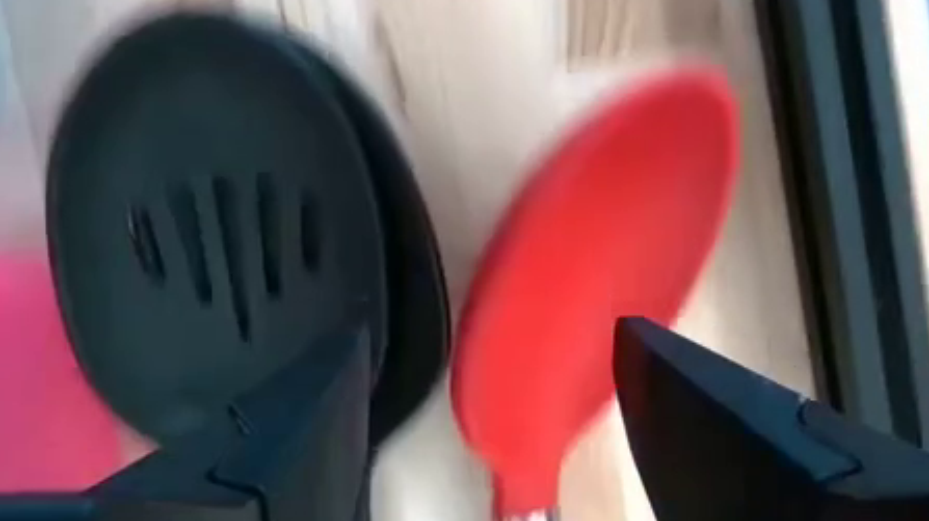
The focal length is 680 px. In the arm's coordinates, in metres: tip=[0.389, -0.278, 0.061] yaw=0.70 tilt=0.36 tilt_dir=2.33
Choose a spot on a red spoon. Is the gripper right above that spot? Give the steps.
Red spoon: pixel (599, 245)
Spot straight below the gripper: (497, 329)
Gap right in the picture ≈ 0.021 m
Gap up in the picture ≈ 0.017 m
Picture right, in the arm's axes = (cos(yaw), sin(yaw)) = (cos(0.70), sin(0.70)) = (0.765, 0.644)
Picture up, in the arm's axes = (-sin(yaw), cos(yaw)) = (-0.644, 0.765)
Move = gap right × picture right + gap up × picture up = 0.021 × (0.765, 0.644) + 0.017 × (-0.644, 0.765) = (0.005, 0.027) m
Target = tip + move = (0.389, -0.278) + (0.005, 0.027) = (0.394, -0.251) m
Length of the move = √(0.005² + 0.027²) = 0.027 m
Lined up (within 0.02 m)? 0.027 ≥ 0.02, so no
